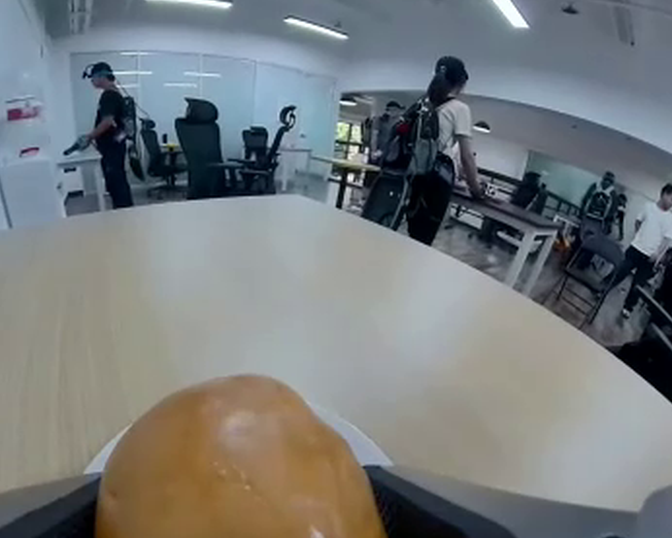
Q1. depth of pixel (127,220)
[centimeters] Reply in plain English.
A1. From where the picture was taken, pixel (127,220) is about 43.7 cm away.

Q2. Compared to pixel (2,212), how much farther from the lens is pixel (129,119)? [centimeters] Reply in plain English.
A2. From the camera, pixel (129,119) is more distant than pixel (2,212) by 134.7 cm.

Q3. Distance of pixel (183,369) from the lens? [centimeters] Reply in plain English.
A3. Pixel (183,369) appears at a camera distance of 16.0 cm.

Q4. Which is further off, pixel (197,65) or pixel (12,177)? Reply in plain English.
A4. Depth comparison of pixel (197,65) and pixel (12,177): the farther is pixel (197,65).

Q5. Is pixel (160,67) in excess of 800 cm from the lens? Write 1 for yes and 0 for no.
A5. 0

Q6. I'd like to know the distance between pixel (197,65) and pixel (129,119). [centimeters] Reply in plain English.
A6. Measured point to point, pixel (197,65) and pixel (129,119) are 250.3 cm apart.

